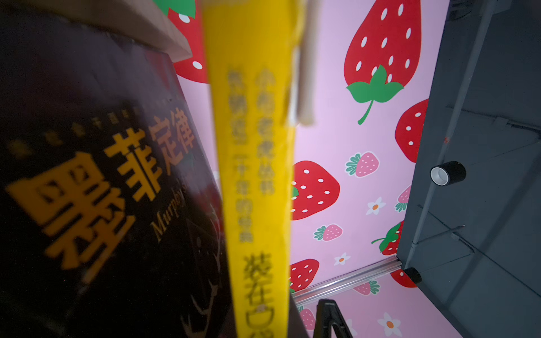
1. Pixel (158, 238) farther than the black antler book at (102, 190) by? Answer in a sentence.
Depth-wise, pixel (158, 238) exceeds the black antler book at (102, 190) by 2.2 cm.
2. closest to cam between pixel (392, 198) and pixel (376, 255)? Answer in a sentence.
The nearer to the camera, of pixel (392, 198) and pixel (376, 255), is pixel (392, 198).
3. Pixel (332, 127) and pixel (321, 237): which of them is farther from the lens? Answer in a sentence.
Measured from the camera, the farther of pixel (332, 127) and pixel (321, 237) is pixel (321, 237).
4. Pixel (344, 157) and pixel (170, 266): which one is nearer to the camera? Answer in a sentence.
Pixel (344, 157) and pixel (170, 266) differ in depth, and the closer of them is pixel (170, 266).
